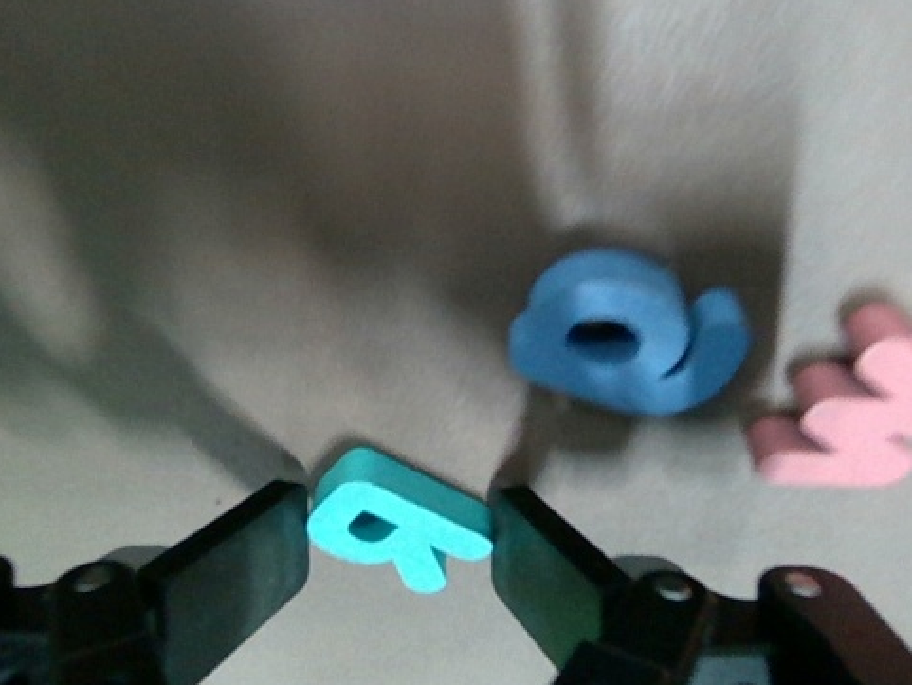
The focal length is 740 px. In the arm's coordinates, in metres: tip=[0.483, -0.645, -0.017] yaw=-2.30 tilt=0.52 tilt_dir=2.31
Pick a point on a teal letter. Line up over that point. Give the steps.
Teal letter: pixel (397, 518)
Spot straight below the gripper: (403, 521)
Offset right in the image: about 0.002 m
Offset up in the image: about 0.025 m
Image right, in the arm's axes = (cos(yaw), sin(yaw)) = (cos(-2.30), sin(-2.30)) = (-0.666, -0.746)
Image up, in the arm's axes = (-sin(yaw), cos(yaw)) = (0.746, -0.666)
Move = offset right * image right + offset up * image up = 0.002 * (-0.666, -0.746) + 0.025 * (0.746, -0.666) = (0.017, -0.018) m
New position = tip + move = (0.483, -0.645) + (0.017, -0.018) = (0.500, -0.663) m
Distance to move = sqrt(0.017^2 + (-0.018)^2) = 0.025 m
Lined up before moving (within 0.02 m)? 0.025 >= 0.02, so no
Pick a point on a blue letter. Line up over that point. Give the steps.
Blue letter: pixel (628, 336)
Spot straight below the gripper: (403, 521)
Offset right in the image: about 0.040 m
Offset up in the image: about 0.068 m
Image right, in the arm's axes = (cos(yaw), sin(yaw)) = (cos(-2.30), sin(-2.30)) = (-0.666, -0.746)
Image up, in the arm's axes = (-sin(yaw), cos(yaw)) = (0.746, -0.666)
Move = offset right * image right + offset up * image up = 0.040 * (-0.666, -0.746) + 0.068 * (0.746, -0.666) = (0.024, -0.075) m
New position = tip + move = (0.483, -0.645) + (0.024, -0.075) = (0.507, -0.720) m
Distance to move = sqrt(0.024^2 + (-0.075)^2) = 0.079 m
Lined up before moving (within 0.02 m)? 0.079 >= 0.02, so no
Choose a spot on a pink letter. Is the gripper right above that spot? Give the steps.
Pink letter: pixel (861, 412)
Spot straight below the gripper: (403, 521)
Offset right in the image: about 0.077 m
Offset up in the image: about 0.057 m
Image right, in the arm's axes = (cos(yaw), sin(yaw)) = (cos(-2.30), sin(-2.30)) = (-0.666, -0.746)
Image up, in the arm's axes = (-sin(yaw), cos(yaw)) = (0.746, -0.666)
Move = offset right * image right + offset up * image up = 0.077 * (-0.666, -0.746) + 0.057 * (0.746, -0.666) = (-0.009, -0.095) m
New position = tip + move = (0.483, -0.645) + (-0.009, -0.095) = (0.474, -0.740) m
Distance to move = sqrt((-0.009)^2 + (-0.095)^2) = 0.095 m
Lined up (within 0.02 m)? 0.095 >= 0.02, so no
